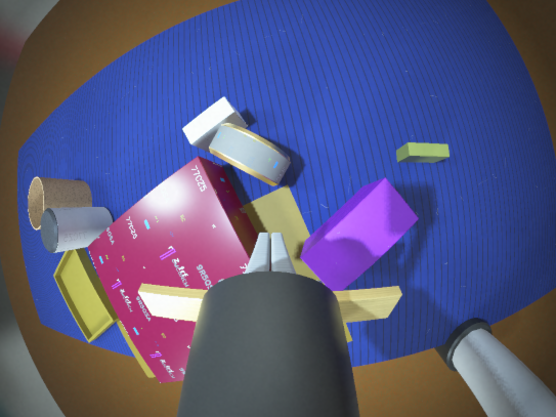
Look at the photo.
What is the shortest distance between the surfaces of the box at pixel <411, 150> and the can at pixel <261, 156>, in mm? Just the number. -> 130
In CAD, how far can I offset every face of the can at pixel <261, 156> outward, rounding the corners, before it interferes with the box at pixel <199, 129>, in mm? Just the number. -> 5
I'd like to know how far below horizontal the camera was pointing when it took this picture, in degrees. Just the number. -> 81
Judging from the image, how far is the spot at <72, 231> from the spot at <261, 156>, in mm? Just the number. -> 289
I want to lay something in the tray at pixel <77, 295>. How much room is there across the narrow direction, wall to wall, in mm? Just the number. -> 144
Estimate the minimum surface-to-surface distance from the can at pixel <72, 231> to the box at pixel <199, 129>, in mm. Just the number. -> 211
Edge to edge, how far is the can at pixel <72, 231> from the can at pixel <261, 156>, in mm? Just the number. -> 231
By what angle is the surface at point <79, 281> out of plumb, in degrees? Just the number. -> 90
